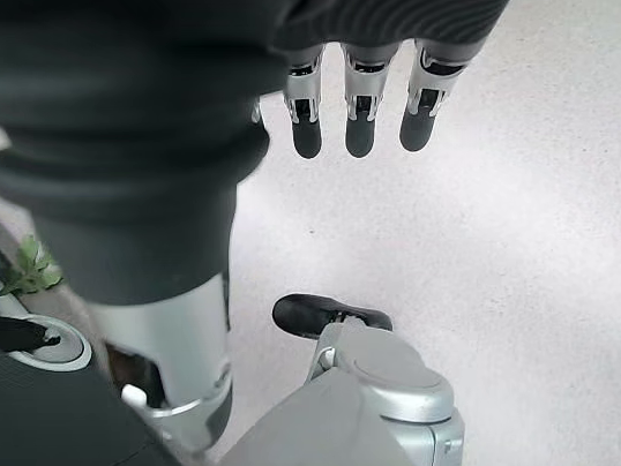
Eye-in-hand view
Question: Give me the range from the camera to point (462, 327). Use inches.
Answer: 21.0

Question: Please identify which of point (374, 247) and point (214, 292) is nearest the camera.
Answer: point (214, 292)

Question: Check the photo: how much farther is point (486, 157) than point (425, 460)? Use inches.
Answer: 13.3

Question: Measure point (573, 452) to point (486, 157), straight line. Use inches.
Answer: 16.9

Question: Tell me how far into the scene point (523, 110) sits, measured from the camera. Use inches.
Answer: 21.8

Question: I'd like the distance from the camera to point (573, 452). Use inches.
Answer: 19.3

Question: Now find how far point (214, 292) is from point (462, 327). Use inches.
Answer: 21.2

